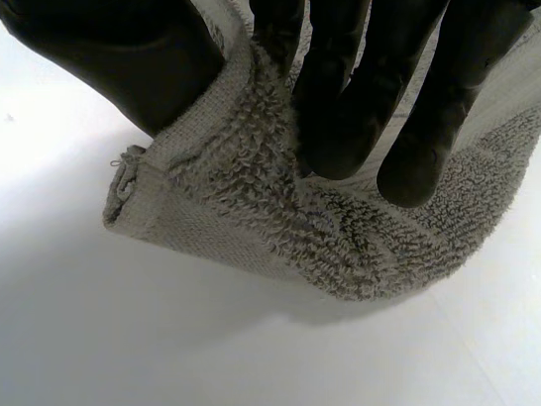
Let me know the depth of pixel 479,283.
(A) 4.5 inches
(B) 7.5 inches
-> B
Let me know the depth of pixel 70,350.
(A) 3.1 inches
(B) 4.6 inches
-> B
Let me know the depth of pixel 79,127.
(A) 3.5 inches
(B) 6.0 inches
-> B
Let me know the depth of pixel 433,358.
(A) 8.8 inches
(B) 6.2 inches
-> B
Let me know the depth of pixel 483,343.
(A) 13.7 inches
(B) 6.8 inches
-> B
